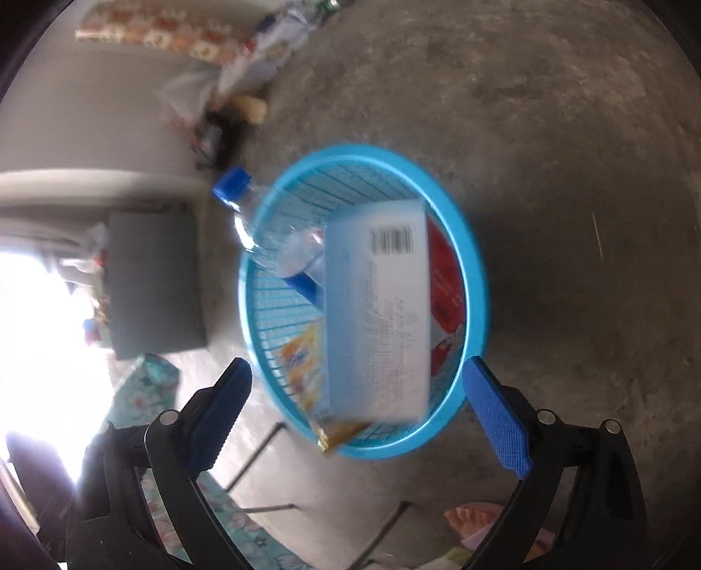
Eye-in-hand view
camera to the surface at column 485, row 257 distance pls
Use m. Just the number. 0.324
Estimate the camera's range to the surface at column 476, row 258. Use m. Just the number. 0.159
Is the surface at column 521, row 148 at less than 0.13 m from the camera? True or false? False.
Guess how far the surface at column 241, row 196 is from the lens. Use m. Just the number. 0.209
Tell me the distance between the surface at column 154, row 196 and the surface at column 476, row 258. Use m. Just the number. 1.205
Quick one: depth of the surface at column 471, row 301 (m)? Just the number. 0.160
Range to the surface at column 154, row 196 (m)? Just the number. 0.835
